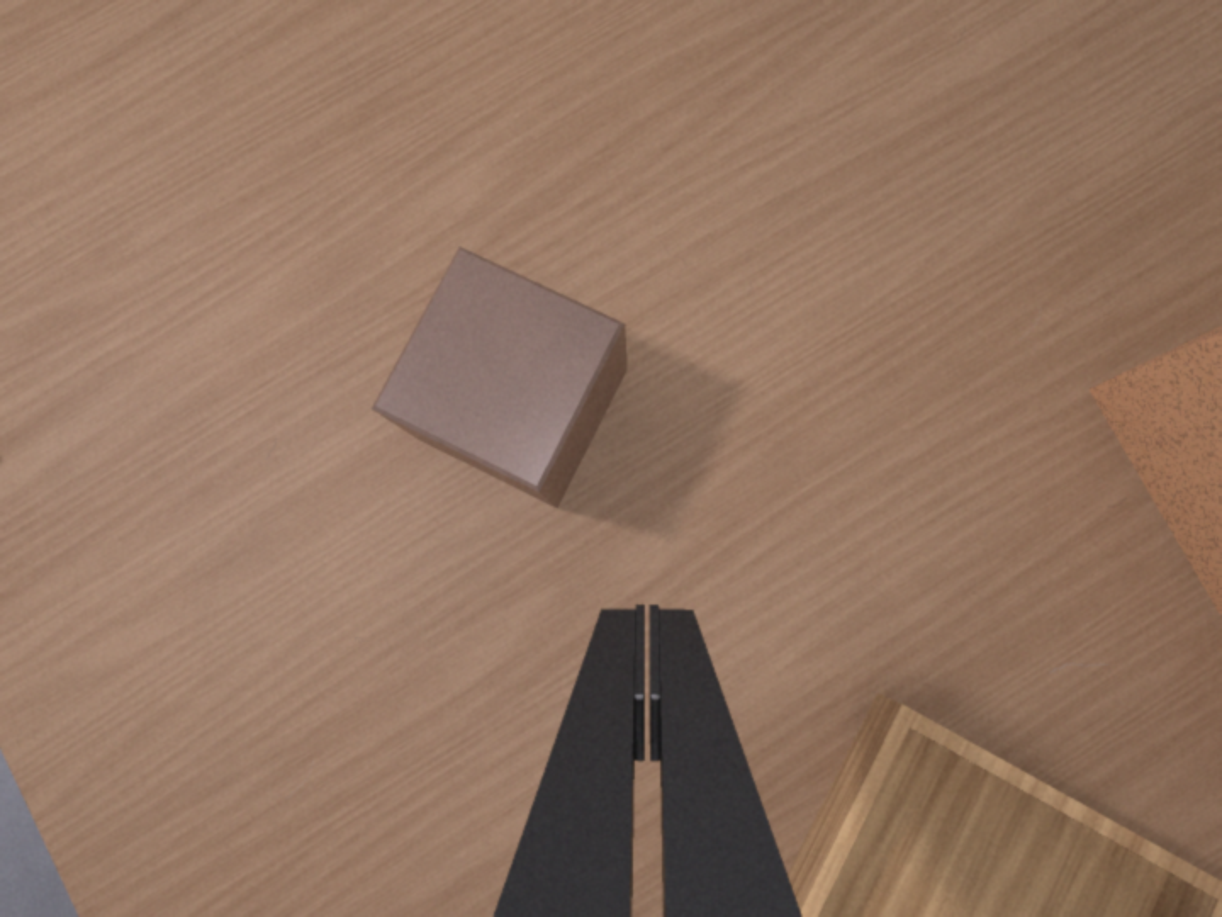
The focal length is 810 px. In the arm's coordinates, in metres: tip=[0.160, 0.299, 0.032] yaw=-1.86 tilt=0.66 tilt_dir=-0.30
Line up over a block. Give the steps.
Block: at (506, 376)
Spot straight below the gripper: (643, 615)
Offset right in the picture: about -0.032 m
Offset up in the picture: about 0.056 m
Picture right, in the arm's axes = (cos(yaw), sin(yaw)) = (cos(-1.86), sin(-1.86)) = (-0.285, -0.958)
Picture up, in the arm's axes = (-sin(yaw), cos(yaw)) = (0.958, -0.285)
Move = offset right * picture right + offset up * picture up = -0.032 * (-0.285, -0.958) + 0.056 * (0.958, -0.285) = (0.063, 0.015) m
New position = tip + move = (0.160, 0.299) + (0.063, 0.015) = (0.223, 0.314) m
Distance to move = sqrt(0.063^2 + 0.015^2) = 0.065 m
Already lined up (within 0.02 m)? 0.065 >= 0.02, so no
